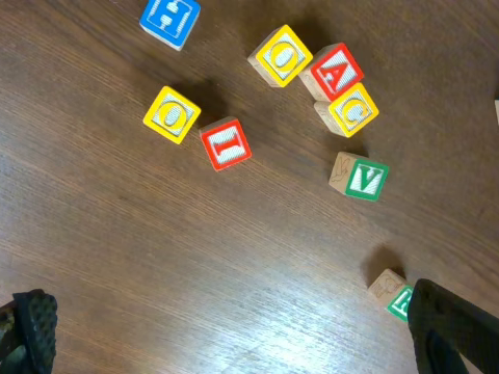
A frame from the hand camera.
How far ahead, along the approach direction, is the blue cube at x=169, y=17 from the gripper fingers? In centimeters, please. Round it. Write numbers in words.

seventeen centimetres

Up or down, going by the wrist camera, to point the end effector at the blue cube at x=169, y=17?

up

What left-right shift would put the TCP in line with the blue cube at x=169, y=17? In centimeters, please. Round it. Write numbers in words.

three centimetres left

